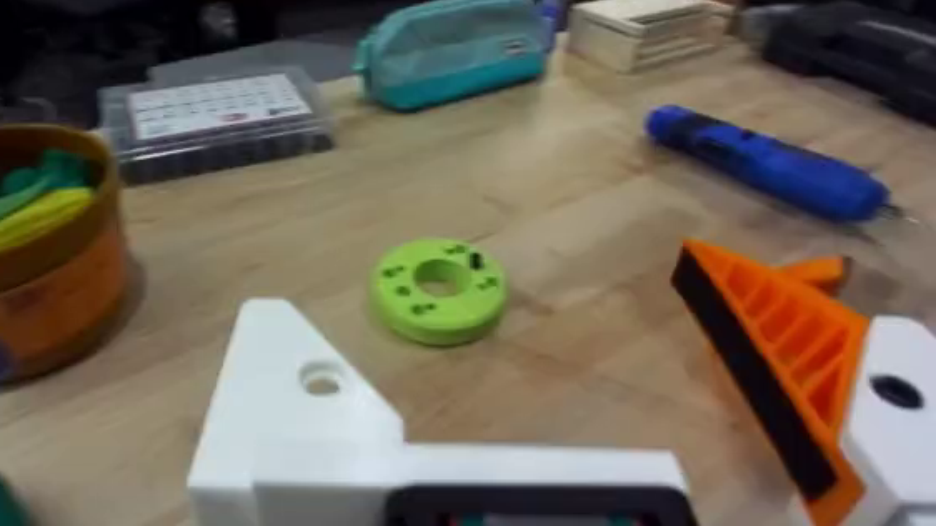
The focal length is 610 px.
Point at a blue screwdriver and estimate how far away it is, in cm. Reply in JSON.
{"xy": [771, 160], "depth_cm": 52.2}
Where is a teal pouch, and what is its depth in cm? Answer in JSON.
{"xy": [452, 49], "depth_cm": 64.9}
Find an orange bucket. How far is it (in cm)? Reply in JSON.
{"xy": [20, 310], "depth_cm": 31.2}
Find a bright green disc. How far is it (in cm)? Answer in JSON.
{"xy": [438, 288], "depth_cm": 42.2}
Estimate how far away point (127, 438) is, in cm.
32.1
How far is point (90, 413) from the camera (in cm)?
33.2
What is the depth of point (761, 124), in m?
0.654
